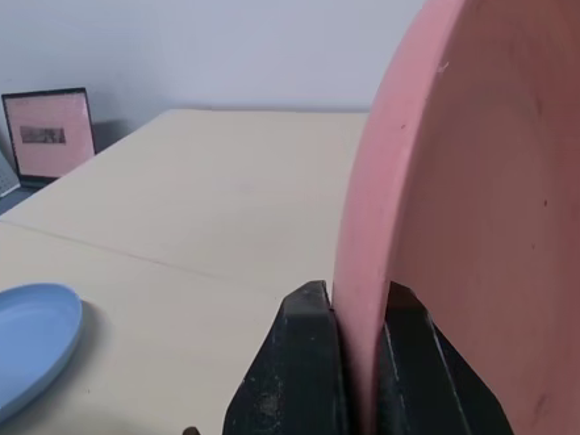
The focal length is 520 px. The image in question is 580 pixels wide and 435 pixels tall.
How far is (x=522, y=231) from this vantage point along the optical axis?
161mm

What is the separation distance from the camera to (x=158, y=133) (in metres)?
0.864

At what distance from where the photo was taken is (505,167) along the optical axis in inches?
5.91

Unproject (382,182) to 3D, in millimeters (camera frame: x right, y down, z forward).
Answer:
(12, -5, 71)

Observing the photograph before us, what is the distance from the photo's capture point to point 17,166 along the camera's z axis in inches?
42.19

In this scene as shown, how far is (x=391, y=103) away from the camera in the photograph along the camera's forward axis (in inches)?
3.04

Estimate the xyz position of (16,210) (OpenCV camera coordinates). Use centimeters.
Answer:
(-39.7, -0.9, 75.7)

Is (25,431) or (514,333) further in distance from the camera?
(25,431)

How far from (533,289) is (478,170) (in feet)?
0.192

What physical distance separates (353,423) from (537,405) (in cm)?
13.0

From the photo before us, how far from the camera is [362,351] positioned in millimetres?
71

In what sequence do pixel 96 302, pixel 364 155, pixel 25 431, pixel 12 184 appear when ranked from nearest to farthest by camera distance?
pixel 364 155
pixel 25 431
pixel 96 302
pixel 12 184

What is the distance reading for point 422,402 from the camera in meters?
0.062

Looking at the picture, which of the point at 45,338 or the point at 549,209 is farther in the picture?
the point at 45,338

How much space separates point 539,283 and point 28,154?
41.95 inches

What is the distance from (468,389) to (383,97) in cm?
4.4

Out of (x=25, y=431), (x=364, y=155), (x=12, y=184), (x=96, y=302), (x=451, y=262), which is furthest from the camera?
(x=12, y=184)

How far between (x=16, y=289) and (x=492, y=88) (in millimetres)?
512

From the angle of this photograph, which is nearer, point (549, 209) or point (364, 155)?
point (364, 155)

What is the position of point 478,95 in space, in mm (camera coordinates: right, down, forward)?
(48, -31, 135)

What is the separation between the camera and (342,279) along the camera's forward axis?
7.5 cm

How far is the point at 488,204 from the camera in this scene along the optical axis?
0.468 ft

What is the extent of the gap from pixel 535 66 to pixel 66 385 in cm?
41.7
